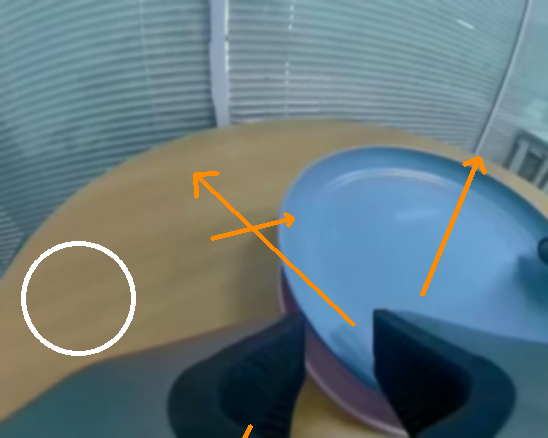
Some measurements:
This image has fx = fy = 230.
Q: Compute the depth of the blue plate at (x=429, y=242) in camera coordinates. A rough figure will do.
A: Its depth is about 0.15 m.
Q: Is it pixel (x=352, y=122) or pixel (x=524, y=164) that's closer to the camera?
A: It's pixel (x=352, y=122).
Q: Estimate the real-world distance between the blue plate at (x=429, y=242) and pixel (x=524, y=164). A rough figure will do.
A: Best guess: 1.93 m.
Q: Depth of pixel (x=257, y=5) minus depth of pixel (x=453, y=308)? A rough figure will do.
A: 0.31 m.
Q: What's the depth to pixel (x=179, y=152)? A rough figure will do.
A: 0.46 m, roughly.
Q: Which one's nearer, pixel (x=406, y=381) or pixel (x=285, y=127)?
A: Pixel (x=406, y=381) is nearer.
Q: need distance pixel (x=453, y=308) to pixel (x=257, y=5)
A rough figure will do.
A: I'd say 0.66 m.
